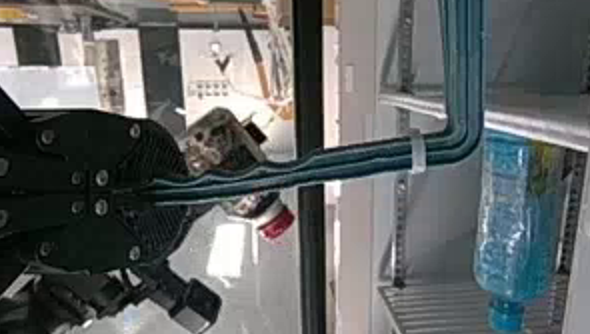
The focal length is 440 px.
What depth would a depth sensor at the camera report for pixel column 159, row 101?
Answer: about 611 mm
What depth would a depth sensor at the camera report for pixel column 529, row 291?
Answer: about 362 mm
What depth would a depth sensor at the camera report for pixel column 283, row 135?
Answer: about 640 mm
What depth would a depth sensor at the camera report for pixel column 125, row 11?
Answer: about 585 mm
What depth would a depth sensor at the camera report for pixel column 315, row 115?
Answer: about 593 mm
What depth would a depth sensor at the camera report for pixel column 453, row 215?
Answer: about 641 mm
